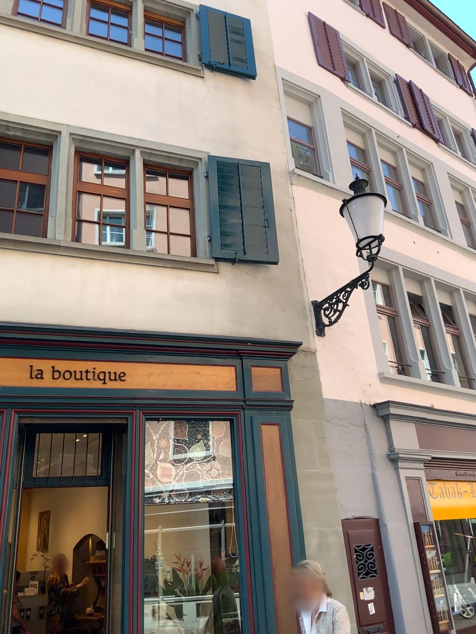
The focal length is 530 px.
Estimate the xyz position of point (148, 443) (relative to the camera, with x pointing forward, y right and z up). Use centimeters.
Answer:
(466, -79, -113)

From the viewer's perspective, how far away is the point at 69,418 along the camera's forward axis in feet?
14.7

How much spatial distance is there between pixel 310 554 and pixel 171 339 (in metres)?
2.33

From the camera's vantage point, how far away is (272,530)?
15.2 ft

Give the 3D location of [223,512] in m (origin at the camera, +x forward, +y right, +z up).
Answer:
(4.78, -0.14, -1.78)

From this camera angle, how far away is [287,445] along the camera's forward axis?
16.3 ft

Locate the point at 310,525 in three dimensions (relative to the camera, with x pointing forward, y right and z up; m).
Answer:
(4.90, 0.66, -1.94)

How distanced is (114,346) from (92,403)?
540 millimetres

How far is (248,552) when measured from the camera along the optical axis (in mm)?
4531

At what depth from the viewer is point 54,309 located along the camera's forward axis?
4.73m

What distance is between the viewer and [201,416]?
4898mm

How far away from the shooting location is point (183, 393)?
4.85 m

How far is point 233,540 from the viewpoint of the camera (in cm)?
469

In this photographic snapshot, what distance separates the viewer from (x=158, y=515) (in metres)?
4.62
